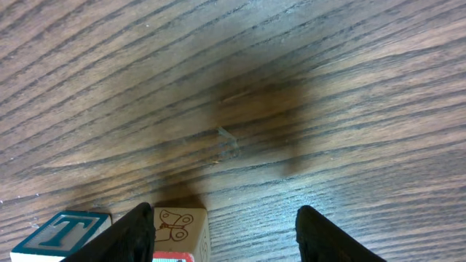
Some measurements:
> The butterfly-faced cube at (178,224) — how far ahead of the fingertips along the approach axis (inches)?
~0.4 in
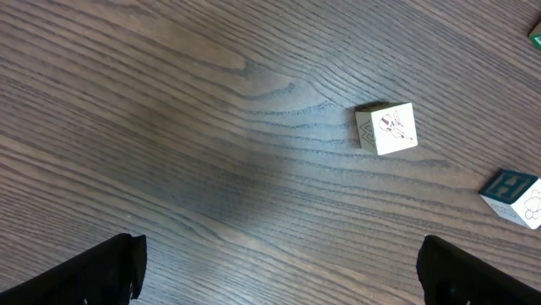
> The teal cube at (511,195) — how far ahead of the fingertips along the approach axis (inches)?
~4.2 in
